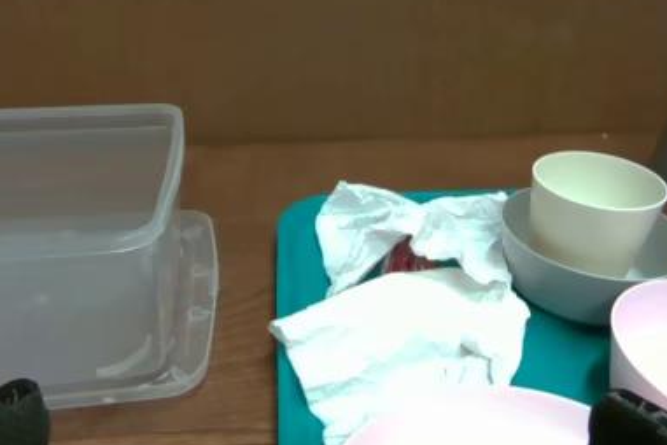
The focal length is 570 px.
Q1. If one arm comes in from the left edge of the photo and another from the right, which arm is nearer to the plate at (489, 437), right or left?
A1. right

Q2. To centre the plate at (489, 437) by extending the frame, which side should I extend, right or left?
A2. right

